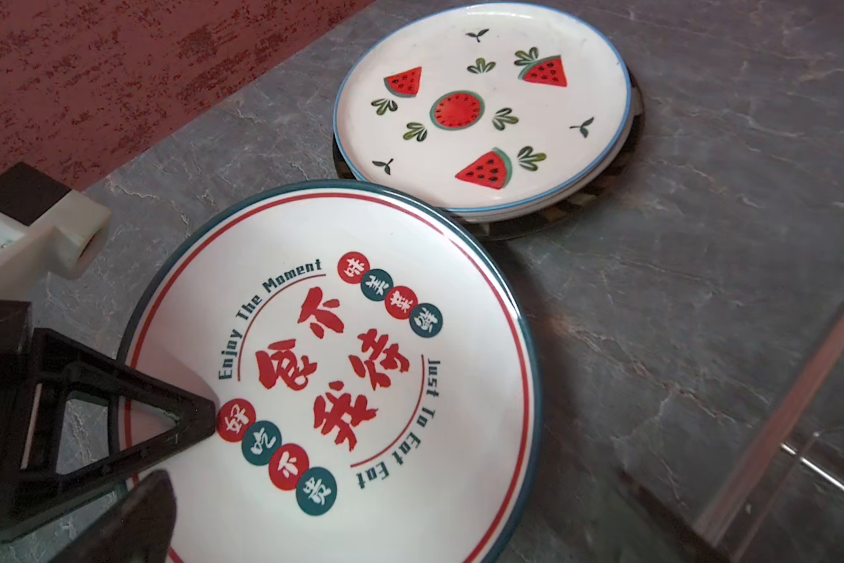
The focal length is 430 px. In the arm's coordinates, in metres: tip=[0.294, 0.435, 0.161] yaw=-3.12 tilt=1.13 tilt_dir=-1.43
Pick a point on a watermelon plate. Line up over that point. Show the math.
Watermelon plate: pixel (474, 103)
Going straight down, the gripper lands at: (436, 545)
Offset right in the image ≈ 0.055 m
Offset up in the image ≈ 0.262 m
Image right, in the arm's axes = (cos(yaw), sin(yaw)) = (cos(-3.12), sin(-3.12)) = (-1.000, -0.022)
Image up, in the arm's axes = (-sin(yaw), cos(yaw)) = (0.022, -1.000)
Move = offset right · image right + offset up · image up = 0.055 · (-1.000, -0.022) + 0.262 · (0.022, -1.000) = (-0.049, -0.263) m
Target = tip + move = (0.294, 0.435) + (-0.049, -0.263) = (0.245, 0.172) m
Distance to move = √((-0.049)² + (-0.263)²) = 0.268 m
Lined up to begin with (within 0.02 m)? 0.268 ≥ 0.02, so no
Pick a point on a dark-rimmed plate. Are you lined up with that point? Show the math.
Dark-rimmed plate: pixel (565, 213)
Going straight down, the gripper lands at: (436, 545)
Offset right in the image ≈ 0.093 m
Offset up in the image ≈ 0.157 m
Image right, in the arm's axes = (cos(yaw), sin(yaw)) = (cos(-3.12), sin(-3.12)) = (-1.000, -0.022)
Image up, in the arm's axes = (-sin(yaw), cos(yaw)) = (0.022, -1.000)
Move = offset right · image right + offset up · image up = 0.093 · (-1.000, -0.022) + 0.157 · (0.022, -1.000) = (-0.090, -0.159) m
Target = tip + move = (0.294, 0.435) + (-0.090, -0.159) = (0.204, 0.276) m
Distance to move = √((-0.090)² + (-0.159)²) = 0.183 m
Lined up (within 0.02 m)? 0.183 ≥ 0.02, so no
